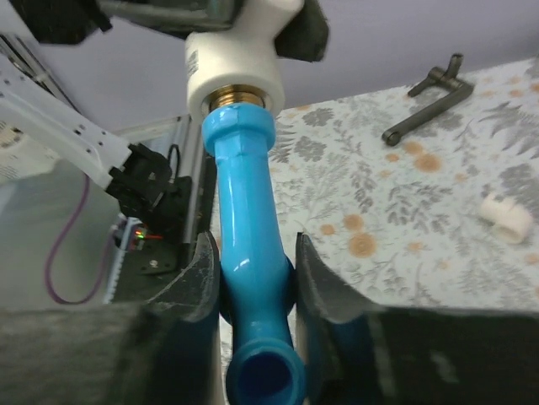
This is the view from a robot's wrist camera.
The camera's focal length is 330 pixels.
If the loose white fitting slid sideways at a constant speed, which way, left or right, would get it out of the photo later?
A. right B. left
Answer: B. left
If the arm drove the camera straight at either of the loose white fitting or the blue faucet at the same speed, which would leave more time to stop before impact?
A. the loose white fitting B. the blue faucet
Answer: A. the loose white fitting
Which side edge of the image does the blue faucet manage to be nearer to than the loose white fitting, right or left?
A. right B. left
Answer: B. left
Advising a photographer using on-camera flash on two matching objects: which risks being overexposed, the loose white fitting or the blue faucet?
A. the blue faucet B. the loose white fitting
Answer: A. the blue faucet
